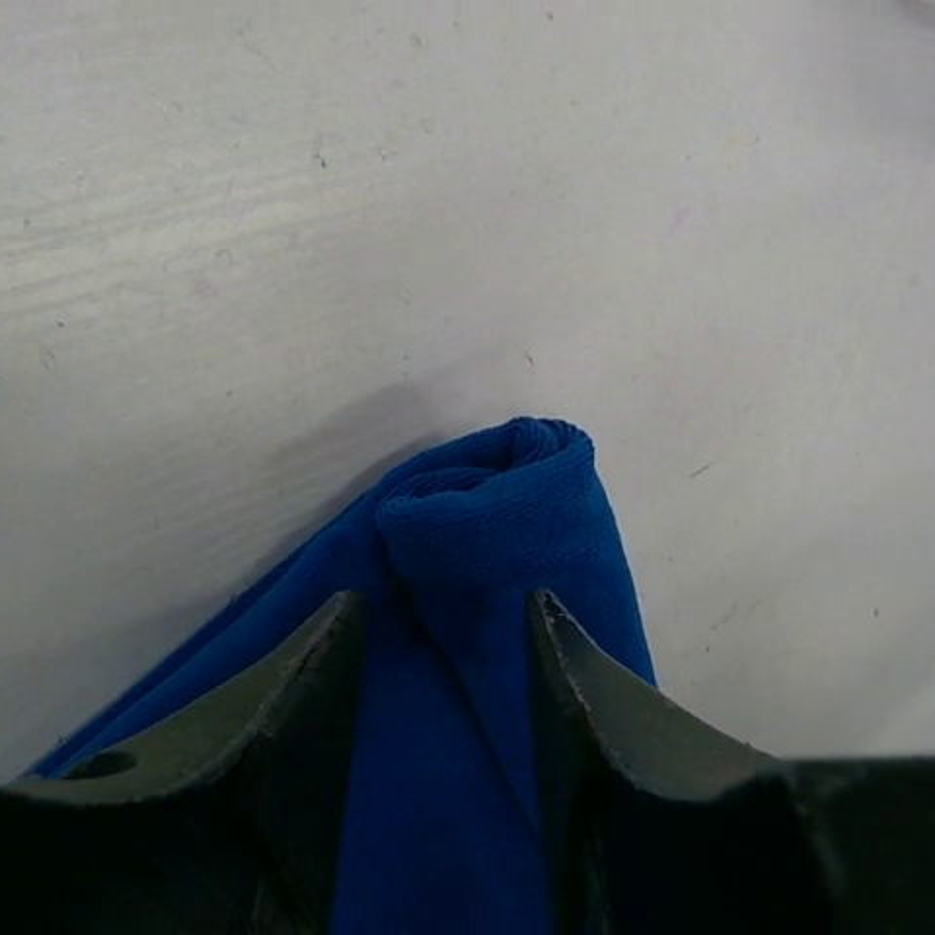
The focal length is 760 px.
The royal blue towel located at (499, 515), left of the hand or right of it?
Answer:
Right.
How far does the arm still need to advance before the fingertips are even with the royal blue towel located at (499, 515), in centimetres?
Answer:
2.4 cm along the approach axis.
